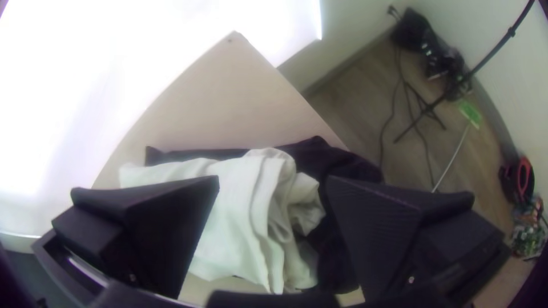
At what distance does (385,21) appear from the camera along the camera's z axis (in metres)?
0.934

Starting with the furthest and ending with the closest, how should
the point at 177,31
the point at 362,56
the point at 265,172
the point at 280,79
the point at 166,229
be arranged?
the point at 362,56, the point at 177,31, the point at 280,79, the point at 265,172, the point at 166,229

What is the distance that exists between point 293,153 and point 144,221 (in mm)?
169

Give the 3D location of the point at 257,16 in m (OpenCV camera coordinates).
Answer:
(-0.047, -0.313, 0.469)

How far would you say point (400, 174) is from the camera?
0.977 m

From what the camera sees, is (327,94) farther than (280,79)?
Yes

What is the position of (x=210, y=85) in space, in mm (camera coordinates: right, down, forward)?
(-107, -76, 310)

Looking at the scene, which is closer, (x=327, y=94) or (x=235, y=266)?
(x=235, y=266)

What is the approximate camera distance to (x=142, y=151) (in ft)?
1.040

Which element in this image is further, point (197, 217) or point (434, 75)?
point (434, 75)

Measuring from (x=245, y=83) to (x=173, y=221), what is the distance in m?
0.253

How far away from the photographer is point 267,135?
0.263 meters

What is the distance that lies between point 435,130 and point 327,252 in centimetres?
129.0

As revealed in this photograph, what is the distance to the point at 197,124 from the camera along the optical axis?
296mm

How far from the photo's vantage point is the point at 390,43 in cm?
115.4

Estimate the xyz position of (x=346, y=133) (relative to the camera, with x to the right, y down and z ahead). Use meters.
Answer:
(0.425, 0.017, 1.111)

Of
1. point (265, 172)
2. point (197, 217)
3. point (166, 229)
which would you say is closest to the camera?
point (166, 229)

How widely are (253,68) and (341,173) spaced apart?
0.207 meters

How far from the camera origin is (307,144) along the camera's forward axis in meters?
0.213

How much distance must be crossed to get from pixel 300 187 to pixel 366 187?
0.096 meters

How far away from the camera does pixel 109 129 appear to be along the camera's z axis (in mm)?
406

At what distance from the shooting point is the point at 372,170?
0.594 ft

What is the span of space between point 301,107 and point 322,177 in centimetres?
11.0
